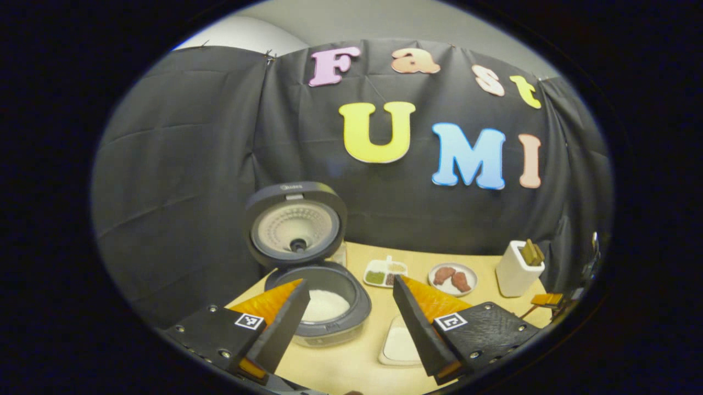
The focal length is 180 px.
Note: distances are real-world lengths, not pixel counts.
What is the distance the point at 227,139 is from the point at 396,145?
0.895 metres

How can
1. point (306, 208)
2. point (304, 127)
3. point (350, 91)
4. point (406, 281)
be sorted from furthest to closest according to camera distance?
point (304, 127), point (350, 91), point (306, 208), point (406, 281)

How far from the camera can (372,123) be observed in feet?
2.448

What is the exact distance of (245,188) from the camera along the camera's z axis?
88.0 centimetres

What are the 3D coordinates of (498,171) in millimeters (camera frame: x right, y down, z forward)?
(711, -172, 615)

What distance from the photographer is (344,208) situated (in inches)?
16.12

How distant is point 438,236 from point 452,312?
0.819 m

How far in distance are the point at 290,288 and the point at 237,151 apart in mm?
997

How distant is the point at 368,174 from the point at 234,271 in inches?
39.26

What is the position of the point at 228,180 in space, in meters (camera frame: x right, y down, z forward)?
(-0.672, -0.139, 0.784)

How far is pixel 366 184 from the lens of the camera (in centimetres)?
83.0

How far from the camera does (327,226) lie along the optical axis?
45.2 cm

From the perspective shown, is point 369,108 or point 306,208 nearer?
point 306,208

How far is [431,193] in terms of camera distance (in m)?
0.752

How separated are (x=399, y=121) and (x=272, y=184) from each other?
0.785m

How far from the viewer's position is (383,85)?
677 millimetres

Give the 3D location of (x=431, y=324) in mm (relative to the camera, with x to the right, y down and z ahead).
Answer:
(42, 73, 64)

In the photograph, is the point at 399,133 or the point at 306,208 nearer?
the point at 306,208

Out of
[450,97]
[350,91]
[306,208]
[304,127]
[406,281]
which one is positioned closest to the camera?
[406,281]

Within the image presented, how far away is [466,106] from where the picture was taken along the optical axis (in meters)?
0.581

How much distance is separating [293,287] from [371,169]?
2.444 ft

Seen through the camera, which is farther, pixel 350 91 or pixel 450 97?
pixel 350 91

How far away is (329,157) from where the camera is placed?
85.1cm
